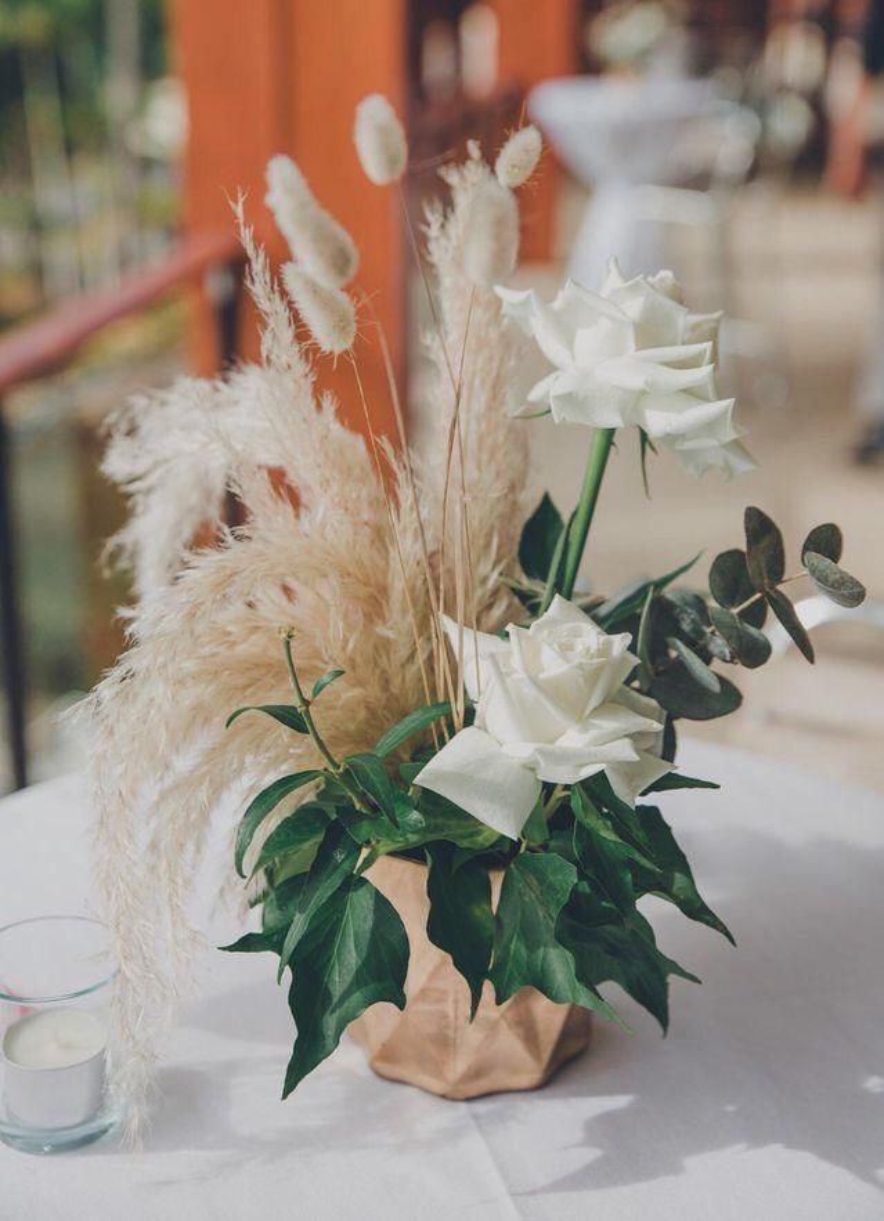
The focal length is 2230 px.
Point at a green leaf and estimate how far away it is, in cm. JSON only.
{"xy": [343, 972], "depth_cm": 87.1}
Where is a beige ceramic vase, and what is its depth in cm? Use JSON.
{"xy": [444, 1014], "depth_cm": 93.0}
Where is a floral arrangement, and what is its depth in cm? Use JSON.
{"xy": [417, 636], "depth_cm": 93.2}
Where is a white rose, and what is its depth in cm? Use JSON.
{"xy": [545, 718], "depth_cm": 85.2}
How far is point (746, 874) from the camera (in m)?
1.142
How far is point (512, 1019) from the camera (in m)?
0.933
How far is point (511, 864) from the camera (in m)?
0.876
